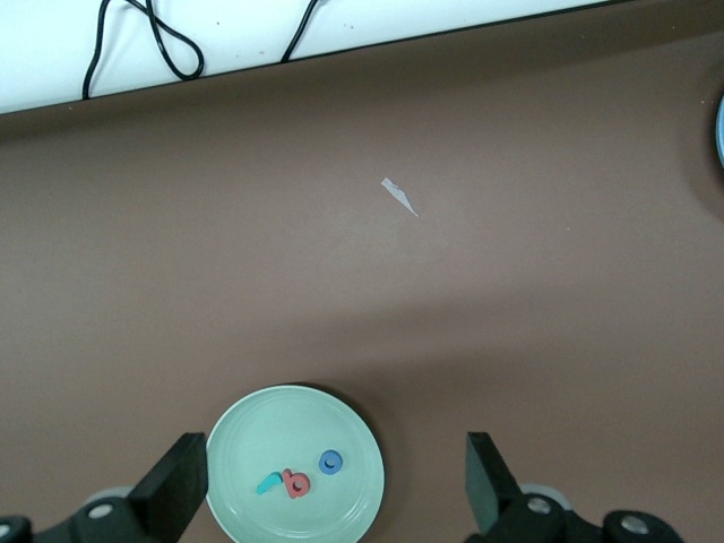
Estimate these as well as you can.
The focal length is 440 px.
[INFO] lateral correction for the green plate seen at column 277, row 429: 9cm left.
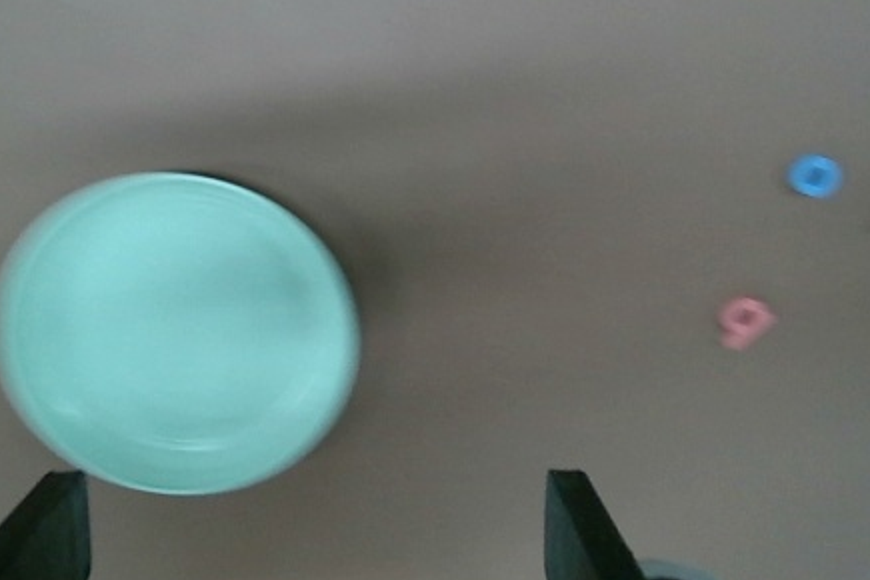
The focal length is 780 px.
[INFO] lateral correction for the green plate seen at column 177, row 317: 10cm left.
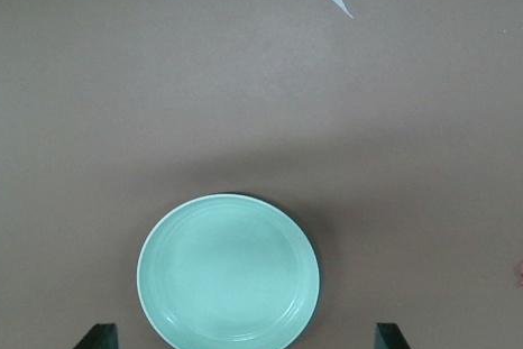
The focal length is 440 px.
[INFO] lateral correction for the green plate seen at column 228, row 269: 4cm left.
